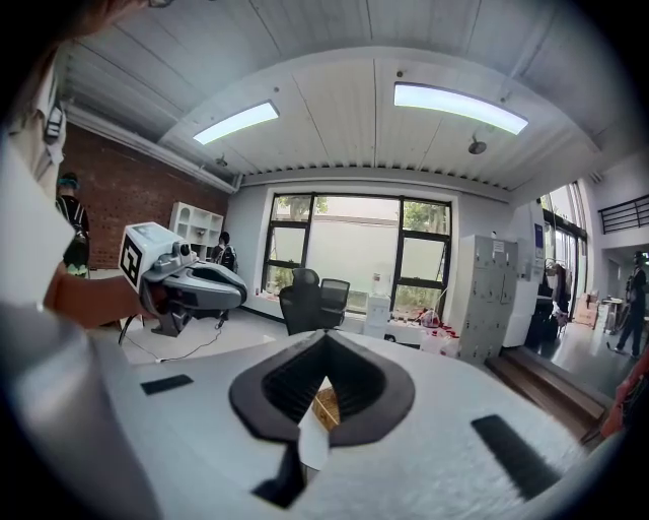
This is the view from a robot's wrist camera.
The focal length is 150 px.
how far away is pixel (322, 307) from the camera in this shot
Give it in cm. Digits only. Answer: 244.2
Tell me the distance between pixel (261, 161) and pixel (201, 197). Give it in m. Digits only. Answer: 1.511
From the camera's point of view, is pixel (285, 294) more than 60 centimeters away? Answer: yes
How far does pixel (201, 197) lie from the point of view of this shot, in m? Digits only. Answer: 2.622
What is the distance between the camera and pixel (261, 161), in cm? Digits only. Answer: 258.5
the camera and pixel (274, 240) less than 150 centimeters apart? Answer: no
